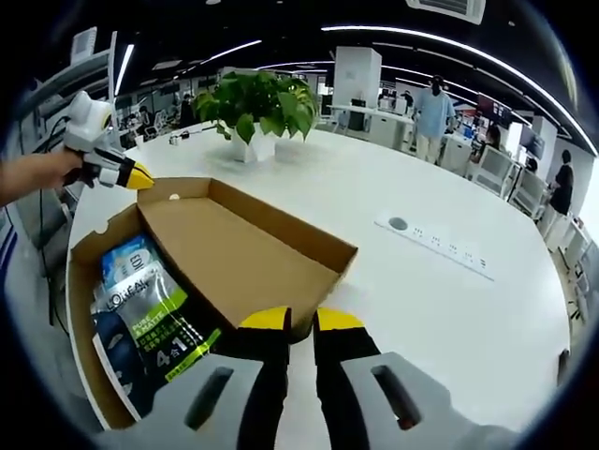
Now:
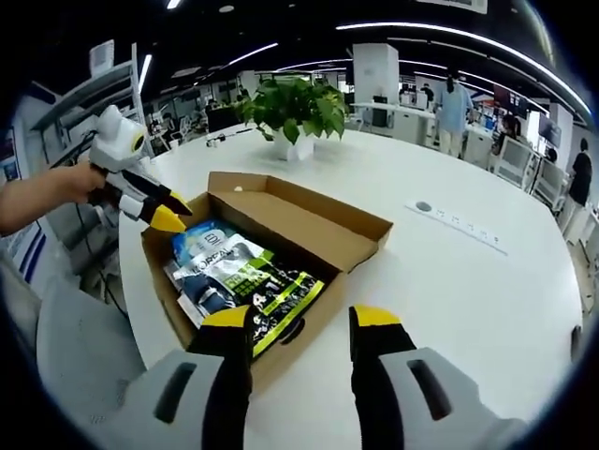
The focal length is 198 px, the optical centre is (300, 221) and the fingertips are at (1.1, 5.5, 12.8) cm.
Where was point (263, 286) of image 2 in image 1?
[169, 342]
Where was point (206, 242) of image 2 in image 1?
[130, 265]
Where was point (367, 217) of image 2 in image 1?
[327, 239]
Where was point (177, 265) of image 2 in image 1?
[104, 290]
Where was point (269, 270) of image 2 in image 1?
[177, 320]
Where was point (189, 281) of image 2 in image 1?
[102, 318]
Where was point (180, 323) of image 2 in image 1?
[90, 368]
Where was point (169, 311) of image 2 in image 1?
[80, 353]
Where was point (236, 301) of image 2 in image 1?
[139, 356]
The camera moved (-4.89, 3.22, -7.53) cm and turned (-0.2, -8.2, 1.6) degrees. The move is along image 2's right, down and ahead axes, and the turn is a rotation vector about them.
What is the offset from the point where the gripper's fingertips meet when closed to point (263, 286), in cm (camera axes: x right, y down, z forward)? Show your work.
Match in image 1: (169, 342)
Lens distortion: too large to triangulate
Depth ≈ 20.5 cm
Right of the camera ≈ -4.0 cm
Down from the camera ≈ 7.1 cm
Offset = (right, down, depth) − fingertips = (-4.0, 7.1, 20.5) − (1.1, 5.5, 12.8) = (-5.1, 1.6, 7.7) cm
Between the fingers? no
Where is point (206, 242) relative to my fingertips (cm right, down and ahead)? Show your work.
Match in image 1: (130, 265)
Lens distortion: too large to triangulate
Depth ≈ 30.1 cm
Right of the camera ≈ -15.7 cm
Down from the camera ≈ 3.4 cm
Offset = (right, down, depth) − fingertips = (-15.7, 3.4, 30.1) − (1.1, 5.5, 12.8) = (-16.8, -2.1, 17.3) cm
Between the fingers? no
